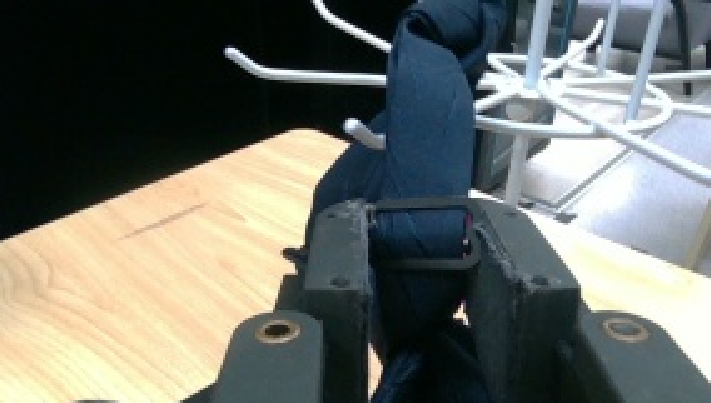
[request] Can you tell me which is farther away, pixel (299, 351) or the dark blue strap @ (429, 108)?
[reply] the dark blue strap @ (429, 108)
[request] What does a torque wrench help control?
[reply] How tightly a bolt is turned
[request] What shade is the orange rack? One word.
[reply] White
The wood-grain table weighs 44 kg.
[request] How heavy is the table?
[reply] The table weighs 44 kg.
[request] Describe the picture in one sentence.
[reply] Dark gripper jaws are around a thin black rectangular loop in front of dark blue fabric hanging on a white rack, with a wood-grain table below.
